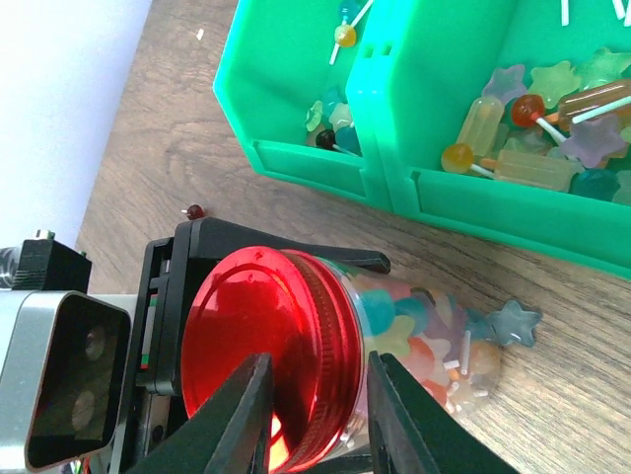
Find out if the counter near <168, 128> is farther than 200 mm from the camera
yes
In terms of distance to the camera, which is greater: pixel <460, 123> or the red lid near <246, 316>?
pixel <460, 123>
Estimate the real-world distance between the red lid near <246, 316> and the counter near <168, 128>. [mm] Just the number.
399
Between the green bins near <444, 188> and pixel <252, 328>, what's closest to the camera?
pixel <252, 328>
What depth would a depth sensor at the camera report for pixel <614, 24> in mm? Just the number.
163
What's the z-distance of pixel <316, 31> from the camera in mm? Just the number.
260
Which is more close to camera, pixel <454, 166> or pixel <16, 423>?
pixel <16, 423>
